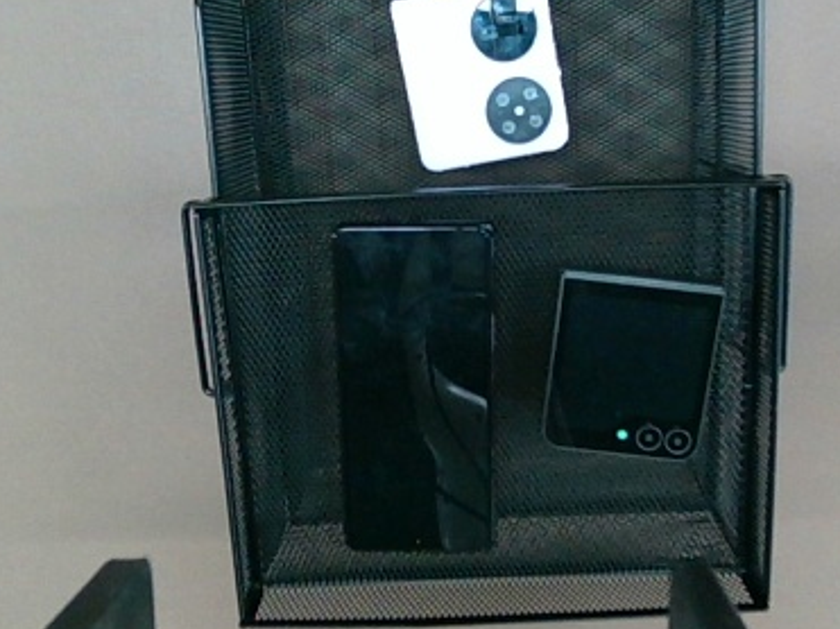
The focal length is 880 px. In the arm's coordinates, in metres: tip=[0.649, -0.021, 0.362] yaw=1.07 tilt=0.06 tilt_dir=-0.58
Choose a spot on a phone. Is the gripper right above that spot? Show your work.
Phone: pixel (413, 283)
Where the gripper would land: (449, 310)
Gap right in the picture ≈ -0.016 m
Gap up in the picture ≈ 0.012 m
Picture right, in the arm's axes = (cos(yaw), sin(yaw)) = (cos(1.07), sin(1.07)) = (0.480, 0.877)
Picture up, in the arm's axes = (-sin(yaw), cos(yaw)) = (-0.877, 0.480)
Move = gap right × picture right + gap up × picture up = -0.016 × (0.480, 0.877) + 0.012 × (-0.877, 0.480) = (-0.018, -0.008) m
Target = tip + move = (0.649, -0.021) + (-0.018, -0.008) = (0.631, -0.029) m
Length of the move = √((-0.018)² + (-0.008)²) = 0.01970 m
Lined up (within 0.02 m)? 0.01970 < 0.02, so yes
